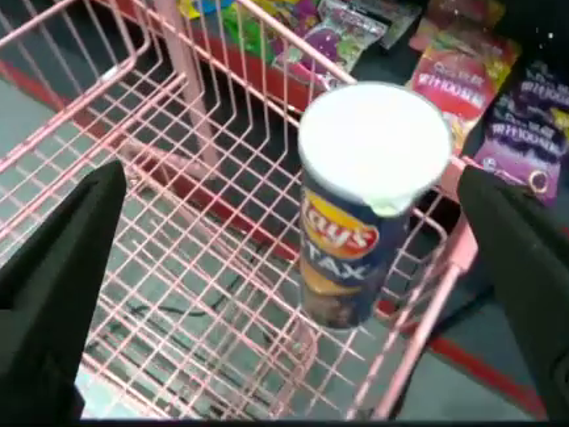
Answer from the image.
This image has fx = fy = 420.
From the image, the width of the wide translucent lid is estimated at 66 mm.
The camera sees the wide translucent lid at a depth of 188 mm.
